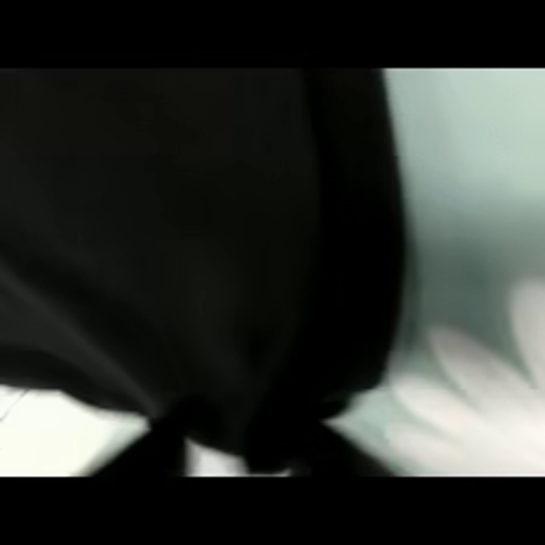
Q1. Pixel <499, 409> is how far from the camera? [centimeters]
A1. 11.9

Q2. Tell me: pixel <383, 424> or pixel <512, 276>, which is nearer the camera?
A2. pixel <512, 276>

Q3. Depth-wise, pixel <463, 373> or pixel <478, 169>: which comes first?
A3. pixel <478, 169>

